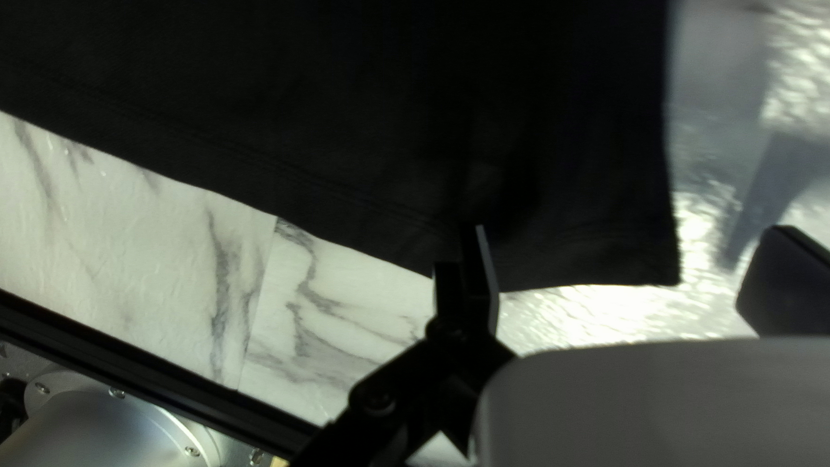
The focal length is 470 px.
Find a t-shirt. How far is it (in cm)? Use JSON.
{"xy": [390, 119], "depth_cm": 15.7}
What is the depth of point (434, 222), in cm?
17.3
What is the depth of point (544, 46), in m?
0.14
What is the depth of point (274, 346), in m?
0.23
